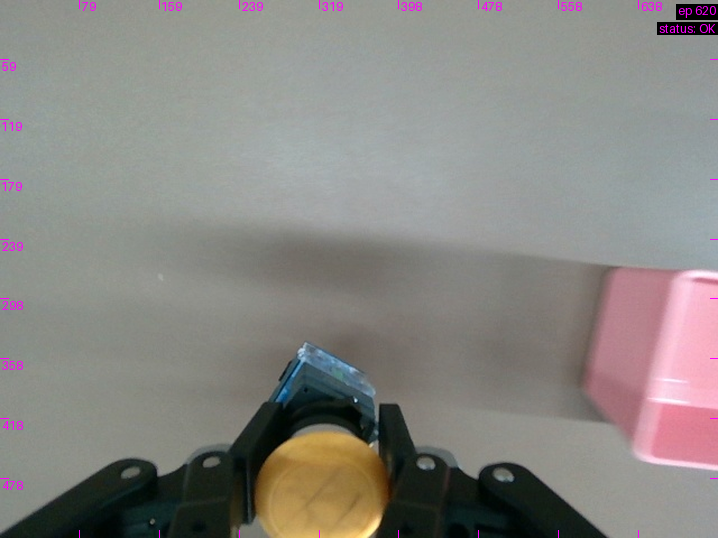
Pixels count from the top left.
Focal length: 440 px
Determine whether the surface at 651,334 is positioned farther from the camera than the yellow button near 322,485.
yes
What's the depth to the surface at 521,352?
30.0 centimeters
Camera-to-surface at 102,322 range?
28.6 centimeters
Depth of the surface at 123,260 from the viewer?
28.1 centimeters
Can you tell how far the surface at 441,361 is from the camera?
29.9 centimeters
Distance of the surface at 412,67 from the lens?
27.0 centimeters
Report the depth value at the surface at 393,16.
26.5 centimeters
